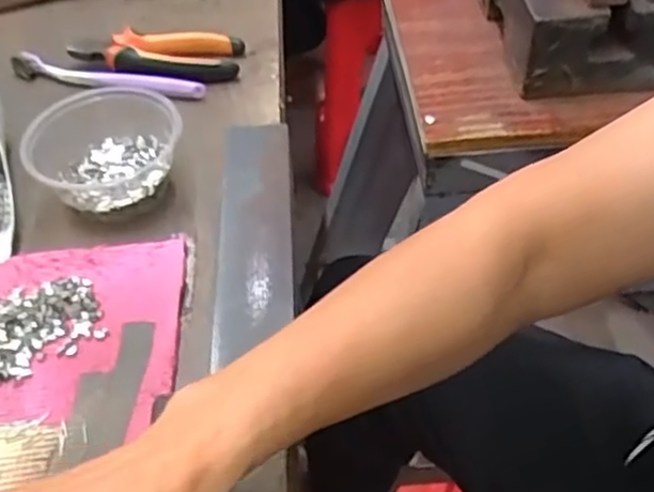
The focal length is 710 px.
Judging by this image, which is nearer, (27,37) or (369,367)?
(369,367)

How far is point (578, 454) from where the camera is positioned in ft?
1.924

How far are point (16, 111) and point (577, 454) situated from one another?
0.582 metres

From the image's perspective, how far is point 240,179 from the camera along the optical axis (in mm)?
516

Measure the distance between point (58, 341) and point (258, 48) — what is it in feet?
1.101

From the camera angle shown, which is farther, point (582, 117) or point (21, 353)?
point (582, 117)

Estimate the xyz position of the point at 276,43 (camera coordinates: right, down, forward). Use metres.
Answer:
(-0.047, -0.186, 0.646)

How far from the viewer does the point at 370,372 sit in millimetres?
341

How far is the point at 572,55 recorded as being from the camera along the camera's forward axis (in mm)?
598

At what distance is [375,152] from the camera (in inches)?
37.76

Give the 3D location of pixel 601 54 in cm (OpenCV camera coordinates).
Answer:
(23.3, -16.3, 60.0)

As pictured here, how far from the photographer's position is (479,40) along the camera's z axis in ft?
2.277

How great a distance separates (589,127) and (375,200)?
0.448 m

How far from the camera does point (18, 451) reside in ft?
1.234

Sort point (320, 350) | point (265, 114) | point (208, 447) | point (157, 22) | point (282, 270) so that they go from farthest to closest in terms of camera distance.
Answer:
point (157, 22) → point (265, 114) → point (282, 270) → point (320, 350) → point (208, 447)

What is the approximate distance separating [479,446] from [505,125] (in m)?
0.274

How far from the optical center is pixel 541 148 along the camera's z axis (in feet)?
1.997

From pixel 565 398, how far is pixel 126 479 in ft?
1.349

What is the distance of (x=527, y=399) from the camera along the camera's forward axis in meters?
0.596

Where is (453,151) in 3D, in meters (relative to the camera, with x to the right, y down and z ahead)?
(0.109, -0.081, 0.606)

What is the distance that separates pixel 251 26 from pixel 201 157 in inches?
7.59

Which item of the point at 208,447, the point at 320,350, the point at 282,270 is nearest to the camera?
the point at 208,447

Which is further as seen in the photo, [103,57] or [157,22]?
[157,22]
